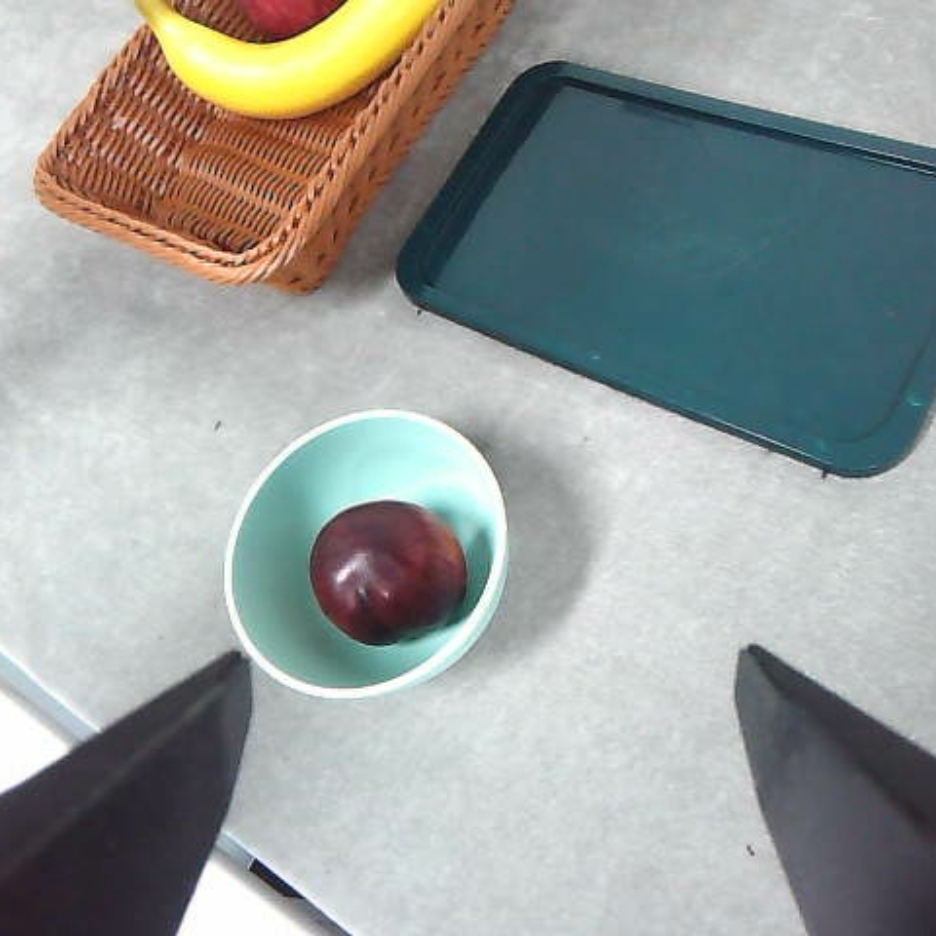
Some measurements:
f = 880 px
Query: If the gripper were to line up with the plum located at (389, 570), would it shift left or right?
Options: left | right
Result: left
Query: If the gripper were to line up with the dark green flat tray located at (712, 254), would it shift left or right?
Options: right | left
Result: right
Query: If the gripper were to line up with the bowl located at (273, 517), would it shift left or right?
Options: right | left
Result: left
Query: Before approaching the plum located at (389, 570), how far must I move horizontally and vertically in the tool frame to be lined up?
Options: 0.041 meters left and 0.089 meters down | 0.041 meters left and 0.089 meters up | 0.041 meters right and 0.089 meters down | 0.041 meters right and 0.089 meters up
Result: 0.041 meters left and 0.089 meters down
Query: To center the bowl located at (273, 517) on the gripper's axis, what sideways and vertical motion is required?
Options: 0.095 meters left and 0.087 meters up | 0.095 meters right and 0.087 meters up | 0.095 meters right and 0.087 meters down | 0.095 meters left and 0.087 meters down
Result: 0.095 meters left and 0.087 meters down
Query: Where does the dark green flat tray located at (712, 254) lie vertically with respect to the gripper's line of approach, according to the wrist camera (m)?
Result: 0.014 meters up
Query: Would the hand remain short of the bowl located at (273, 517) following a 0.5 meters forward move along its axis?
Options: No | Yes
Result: No
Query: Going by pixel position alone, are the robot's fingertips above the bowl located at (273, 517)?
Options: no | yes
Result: no
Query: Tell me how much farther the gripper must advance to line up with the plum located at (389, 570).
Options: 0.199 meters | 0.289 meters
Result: 0.199 meters
